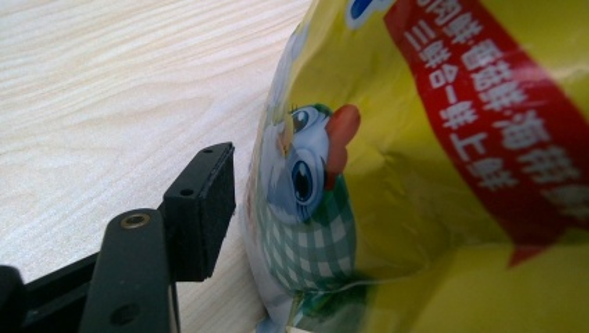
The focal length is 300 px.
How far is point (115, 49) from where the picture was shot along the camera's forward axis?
6.94 inches

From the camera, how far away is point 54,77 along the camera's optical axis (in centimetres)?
15.6

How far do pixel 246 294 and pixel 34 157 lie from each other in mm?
114

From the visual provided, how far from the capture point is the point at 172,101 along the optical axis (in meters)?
0.169

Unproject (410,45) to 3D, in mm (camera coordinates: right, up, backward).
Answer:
(17, 18, -44)

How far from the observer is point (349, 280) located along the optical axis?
0.193 feet

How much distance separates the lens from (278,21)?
23.2 centimetres

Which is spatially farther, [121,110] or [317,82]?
[121,110]

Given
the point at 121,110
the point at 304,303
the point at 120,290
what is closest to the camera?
the point at 120,290

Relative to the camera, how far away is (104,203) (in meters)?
0.133

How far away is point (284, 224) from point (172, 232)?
0.093 feet

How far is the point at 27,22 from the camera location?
16.8 cm

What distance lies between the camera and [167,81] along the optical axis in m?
0.175

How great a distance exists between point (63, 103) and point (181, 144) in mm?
61

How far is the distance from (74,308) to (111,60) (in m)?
0.154

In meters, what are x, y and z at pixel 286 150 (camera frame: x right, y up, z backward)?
(-0.002, 0.004, -0.073)

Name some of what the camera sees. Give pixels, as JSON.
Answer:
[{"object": "bag", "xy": [432, 172]}]

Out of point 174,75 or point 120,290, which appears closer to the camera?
point 120,290
